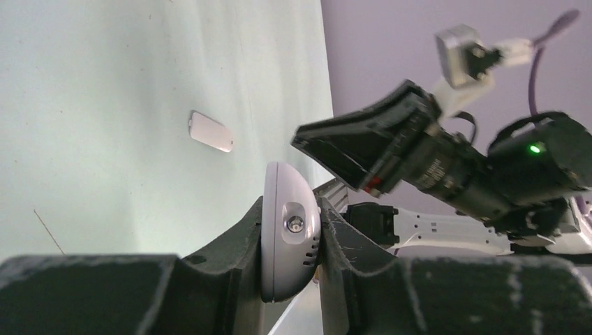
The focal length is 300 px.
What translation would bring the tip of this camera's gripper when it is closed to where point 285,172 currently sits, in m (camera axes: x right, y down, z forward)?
(-0.003, -0.017, -0.046)

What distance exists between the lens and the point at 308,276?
0.10m

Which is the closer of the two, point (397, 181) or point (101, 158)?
point (101, 158)

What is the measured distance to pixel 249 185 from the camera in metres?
0.39

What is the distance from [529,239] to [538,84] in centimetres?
54.4

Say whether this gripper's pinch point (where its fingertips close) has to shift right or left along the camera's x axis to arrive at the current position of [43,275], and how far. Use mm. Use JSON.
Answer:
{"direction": "left", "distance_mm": 26}

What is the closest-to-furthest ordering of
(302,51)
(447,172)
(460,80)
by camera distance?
(460,80)
(447,172)
(302,51)

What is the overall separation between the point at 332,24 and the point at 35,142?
770 millimetres

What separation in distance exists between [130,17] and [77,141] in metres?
0.12

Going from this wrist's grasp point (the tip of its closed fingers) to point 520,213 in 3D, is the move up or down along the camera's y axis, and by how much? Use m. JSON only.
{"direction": "down", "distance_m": 0.024}

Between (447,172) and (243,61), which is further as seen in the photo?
(243,61)

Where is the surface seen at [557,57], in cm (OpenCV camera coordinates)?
(55.9, -23.8, 64.1)

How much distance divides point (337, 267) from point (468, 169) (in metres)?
0.23

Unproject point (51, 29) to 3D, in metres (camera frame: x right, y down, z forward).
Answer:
(-0.156, -0.087, 0.188)

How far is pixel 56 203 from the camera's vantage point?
0.18m

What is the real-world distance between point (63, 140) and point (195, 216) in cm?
13.3

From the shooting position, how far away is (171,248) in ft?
0.86

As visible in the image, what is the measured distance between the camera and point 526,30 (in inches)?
25.77

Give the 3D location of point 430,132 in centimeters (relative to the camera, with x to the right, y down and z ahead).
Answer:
(10.8, -2.9, 24.3)

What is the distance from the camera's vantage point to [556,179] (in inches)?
8.36

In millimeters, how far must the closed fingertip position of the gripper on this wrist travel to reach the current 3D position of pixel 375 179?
147

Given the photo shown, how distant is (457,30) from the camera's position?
227mm

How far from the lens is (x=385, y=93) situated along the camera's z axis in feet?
2.55

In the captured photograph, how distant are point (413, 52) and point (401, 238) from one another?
490 millimetres

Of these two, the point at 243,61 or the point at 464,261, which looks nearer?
the point at 464,261

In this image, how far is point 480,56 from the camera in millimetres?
213

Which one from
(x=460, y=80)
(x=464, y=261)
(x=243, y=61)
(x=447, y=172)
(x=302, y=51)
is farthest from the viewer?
(x=302, y=51)
